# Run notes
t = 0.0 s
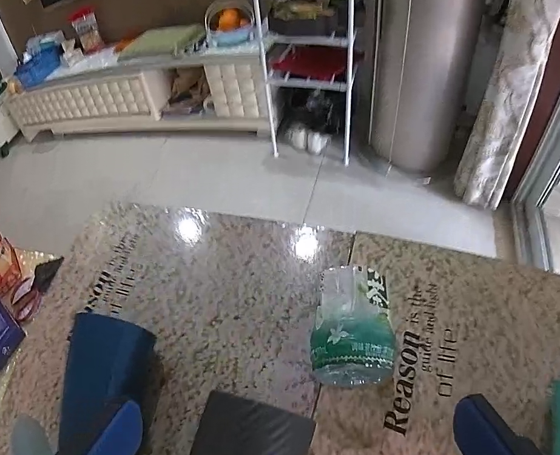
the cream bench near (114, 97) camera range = 65in.
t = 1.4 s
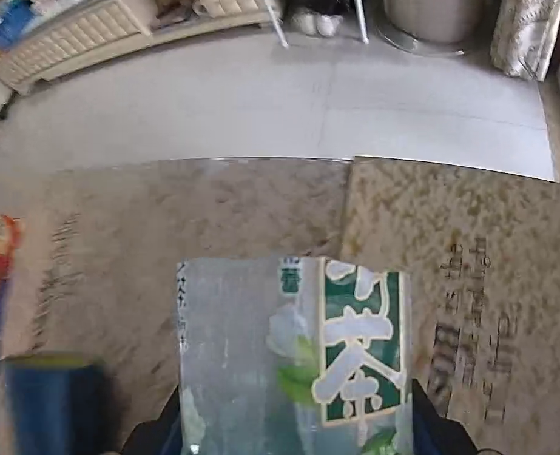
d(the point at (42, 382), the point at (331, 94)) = 46in.
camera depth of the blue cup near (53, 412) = 7in.
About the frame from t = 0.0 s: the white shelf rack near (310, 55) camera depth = 54in.
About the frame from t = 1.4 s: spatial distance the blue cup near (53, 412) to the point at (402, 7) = 53in.
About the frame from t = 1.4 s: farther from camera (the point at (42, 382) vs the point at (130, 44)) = The point at (130, 44).
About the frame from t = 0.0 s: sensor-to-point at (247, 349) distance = 11in.
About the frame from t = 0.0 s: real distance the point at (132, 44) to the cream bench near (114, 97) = 11in.
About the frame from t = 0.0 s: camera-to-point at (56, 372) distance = 11in.
